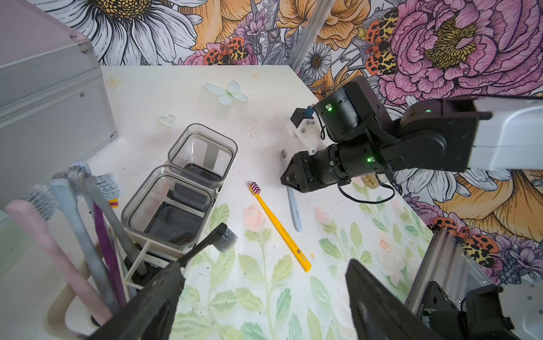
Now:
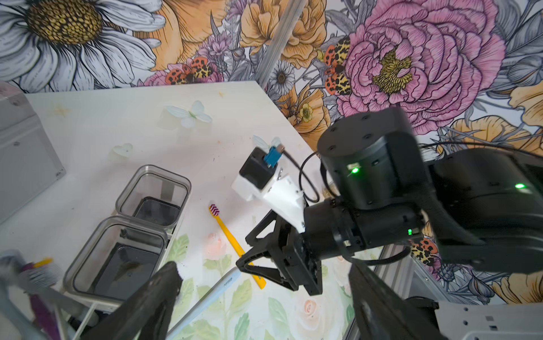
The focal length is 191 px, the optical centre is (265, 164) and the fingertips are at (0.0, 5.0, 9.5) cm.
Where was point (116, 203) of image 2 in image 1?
[168, 154]
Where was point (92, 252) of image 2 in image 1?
[147, 198]
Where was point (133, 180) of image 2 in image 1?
[182, 136]
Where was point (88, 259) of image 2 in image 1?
[143, 203]
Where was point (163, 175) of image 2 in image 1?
[209, 136]
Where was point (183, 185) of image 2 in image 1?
[228, 148]
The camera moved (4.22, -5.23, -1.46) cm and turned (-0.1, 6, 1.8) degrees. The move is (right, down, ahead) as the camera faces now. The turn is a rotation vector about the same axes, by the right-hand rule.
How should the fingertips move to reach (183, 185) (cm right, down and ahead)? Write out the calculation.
Match in image 1: (228, 148)
Lens distortion: small
Corrected for the turn = (228, 148) rotated by (0.1, -6, -1.8) degrees = (206, 149)
Disparity in y = 149 - 185 = -36 px
Pixels from centre = 149 - 164 = -15 px
Depth = (focal length * move down - pixels from centre * move ahead) / disparity = (191 * (-5.23) - (-15) * (-1.46)) / (-36) = (-998.93 - 21.9) / (-36) = -1020.83 / (-36) = 28.4 cm
Right of the camera ≈ -12.1 cm
Down from the camera ≈ 2.8 cm
Offset = (right, down, depth) - fingertips = (-12.1, 2.8, 28.4) - (0.0, 5.0, 9.5) = (-12.1, -2.2, 18.9) cm
Between the fingers? no
